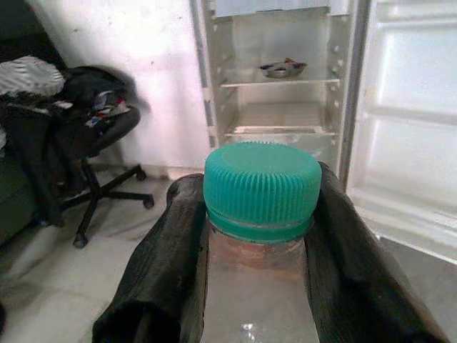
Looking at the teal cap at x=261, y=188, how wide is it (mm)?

roughly 28 mm

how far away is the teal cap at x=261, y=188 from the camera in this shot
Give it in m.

Roughly 0.062 m.

